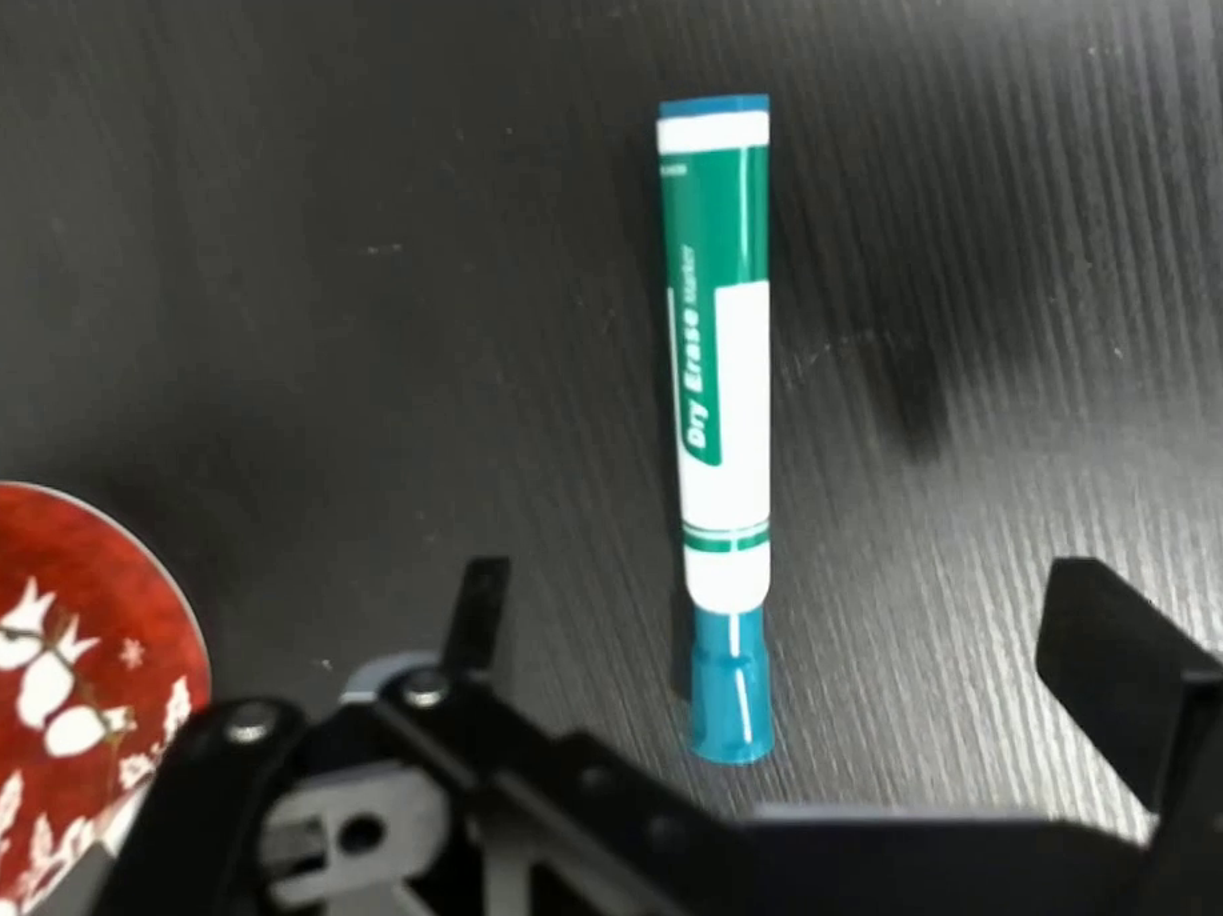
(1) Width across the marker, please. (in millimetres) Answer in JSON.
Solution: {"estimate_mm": 19}
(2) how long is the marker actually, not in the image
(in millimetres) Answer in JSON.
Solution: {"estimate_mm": 135}
